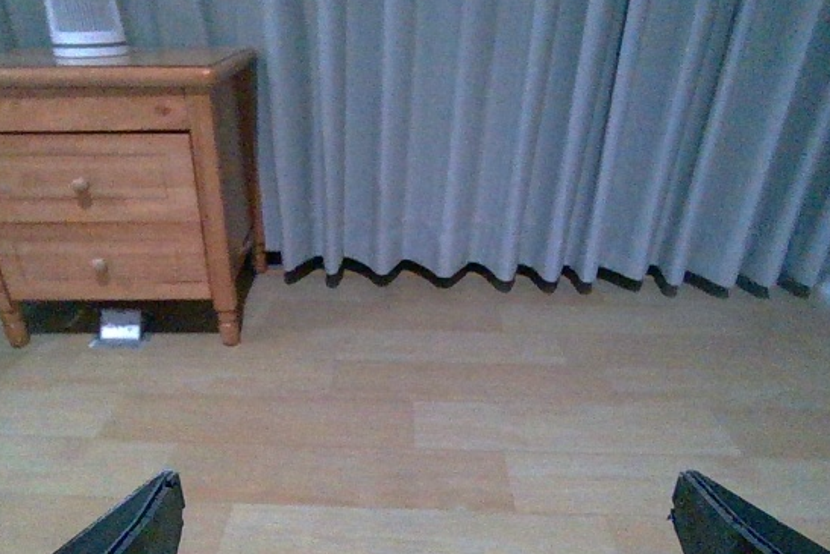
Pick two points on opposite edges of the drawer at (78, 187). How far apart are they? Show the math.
True size ≈ 14.5 cm
Edges: (78, 134), (78, 220)
Apparent size = 220 - 134 = 86 px
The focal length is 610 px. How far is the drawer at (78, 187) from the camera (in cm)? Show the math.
Depth = focal length * true size / apparent size = 610 * 14.5 / 86 = 102.8 cm
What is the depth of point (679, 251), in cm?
135.9
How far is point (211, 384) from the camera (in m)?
1.088
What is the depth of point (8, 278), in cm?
110.3
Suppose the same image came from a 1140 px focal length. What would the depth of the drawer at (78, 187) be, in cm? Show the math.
Depth = focal length * true size / apparent size = 1140 * 14.5 / 86 = 192.2 cm
